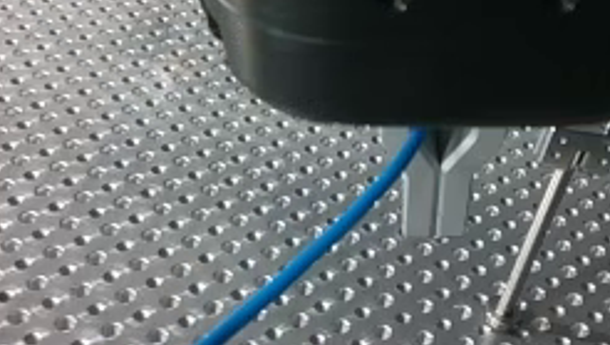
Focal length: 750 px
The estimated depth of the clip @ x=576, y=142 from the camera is 285 mm.
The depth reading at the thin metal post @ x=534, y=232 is 325 mm.
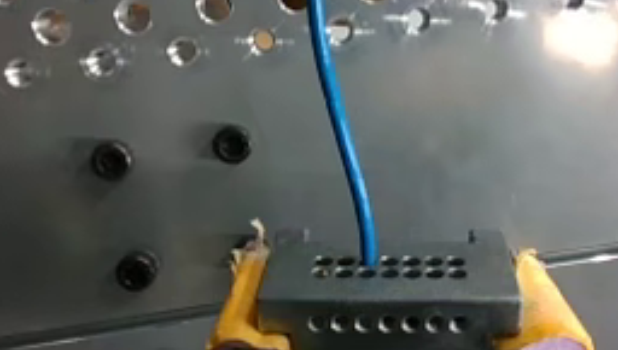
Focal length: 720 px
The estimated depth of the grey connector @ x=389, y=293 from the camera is 111 mm.
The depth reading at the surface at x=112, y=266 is 199 mm.
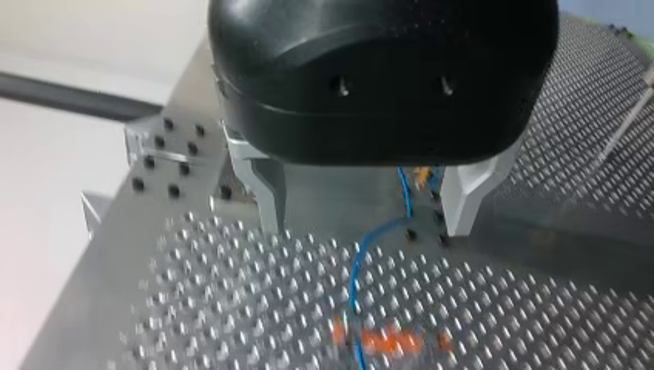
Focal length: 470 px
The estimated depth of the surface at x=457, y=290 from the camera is 389 mm.
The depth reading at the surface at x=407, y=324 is 353 mm.
